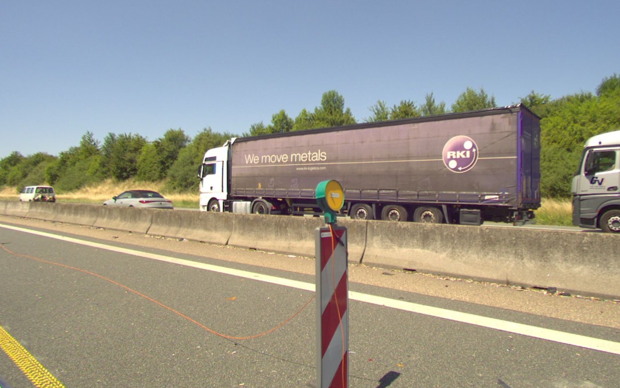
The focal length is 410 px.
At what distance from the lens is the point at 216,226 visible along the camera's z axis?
10678 millimetres

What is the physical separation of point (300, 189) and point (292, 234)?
868cm

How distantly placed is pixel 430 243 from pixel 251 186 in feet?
45.0

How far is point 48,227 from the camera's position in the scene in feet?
52.1

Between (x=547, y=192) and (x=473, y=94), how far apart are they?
22.7 meters

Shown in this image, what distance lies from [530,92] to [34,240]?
125ft

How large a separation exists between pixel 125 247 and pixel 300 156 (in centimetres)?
895

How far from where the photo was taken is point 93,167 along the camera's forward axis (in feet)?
240

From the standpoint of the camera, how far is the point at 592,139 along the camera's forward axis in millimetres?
10612

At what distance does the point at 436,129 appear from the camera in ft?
44.6

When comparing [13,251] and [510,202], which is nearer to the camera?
[13,251]

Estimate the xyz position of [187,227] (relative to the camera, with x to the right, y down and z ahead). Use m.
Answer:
(-3.42, 0.89, 11.60)

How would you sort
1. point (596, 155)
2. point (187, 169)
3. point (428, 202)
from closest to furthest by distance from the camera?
point (596, 155)
point (428, 202)
point (187, 169)

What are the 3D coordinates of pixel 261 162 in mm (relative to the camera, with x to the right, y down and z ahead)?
(-2277, -1426, 19319)

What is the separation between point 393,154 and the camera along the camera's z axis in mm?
14614

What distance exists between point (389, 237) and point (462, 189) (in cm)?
668

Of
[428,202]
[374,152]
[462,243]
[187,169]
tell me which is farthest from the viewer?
[187,169]

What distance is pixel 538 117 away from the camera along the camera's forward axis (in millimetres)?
11528

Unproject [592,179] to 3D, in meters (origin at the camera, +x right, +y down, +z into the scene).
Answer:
(7.49, -0.38, 10.63)

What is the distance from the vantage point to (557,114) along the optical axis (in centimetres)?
1119

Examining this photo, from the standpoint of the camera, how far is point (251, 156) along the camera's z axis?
19.8 metres

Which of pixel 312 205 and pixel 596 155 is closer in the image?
pixel 596 155

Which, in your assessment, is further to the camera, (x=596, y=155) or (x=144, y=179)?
(x=144, y=179)
